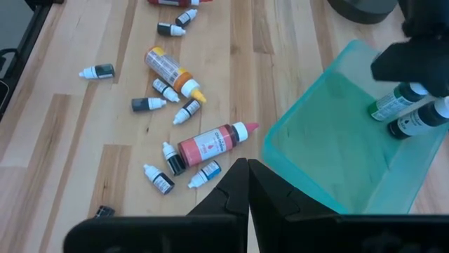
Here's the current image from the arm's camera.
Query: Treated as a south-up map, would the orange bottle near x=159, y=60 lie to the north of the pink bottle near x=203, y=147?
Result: no
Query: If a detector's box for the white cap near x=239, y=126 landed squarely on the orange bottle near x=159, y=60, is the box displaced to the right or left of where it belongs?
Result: left
